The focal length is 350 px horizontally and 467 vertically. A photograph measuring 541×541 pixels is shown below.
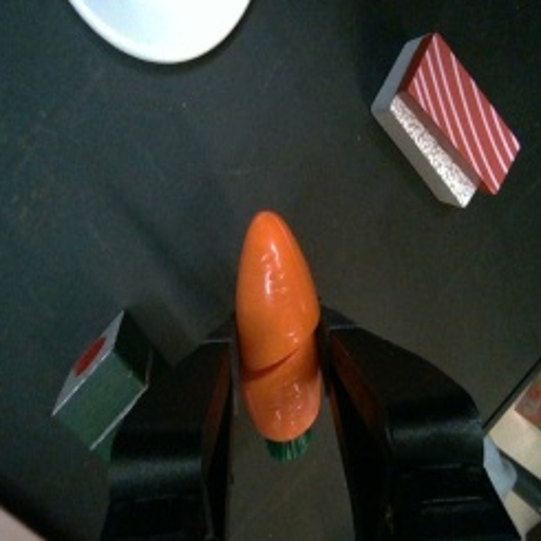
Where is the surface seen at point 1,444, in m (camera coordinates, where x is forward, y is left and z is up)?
(0.193, 0.151, -0.074)

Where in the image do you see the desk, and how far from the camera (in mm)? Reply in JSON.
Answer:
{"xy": [252, 142], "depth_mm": 187}

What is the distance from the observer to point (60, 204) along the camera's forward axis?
6.80 inches

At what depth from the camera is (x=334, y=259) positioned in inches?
8.39

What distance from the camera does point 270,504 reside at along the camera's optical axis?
24.4 centimetres

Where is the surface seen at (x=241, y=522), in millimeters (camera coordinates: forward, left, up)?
(242, 20, -133)

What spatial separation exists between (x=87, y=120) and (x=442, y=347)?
248mm

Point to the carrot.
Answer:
(277,319)

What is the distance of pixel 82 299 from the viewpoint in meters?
0.185

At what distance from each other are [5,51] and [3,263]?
0.075m

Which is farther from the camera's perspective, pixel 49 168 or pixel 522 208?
pixel 522 208

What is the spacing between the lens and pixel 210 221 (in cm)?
19.1

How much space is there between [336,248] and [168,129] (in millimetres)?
108

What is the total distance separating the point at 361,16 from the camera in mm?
185

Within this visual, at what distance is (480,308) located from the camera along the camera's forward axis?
0.248 m

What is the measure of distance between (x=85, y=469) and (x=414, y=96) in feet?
0.799

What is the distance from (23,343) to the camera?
7.23 inches

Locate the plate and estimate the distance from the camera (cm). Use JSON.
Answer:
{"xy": [160, 14], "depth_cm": 16.0}
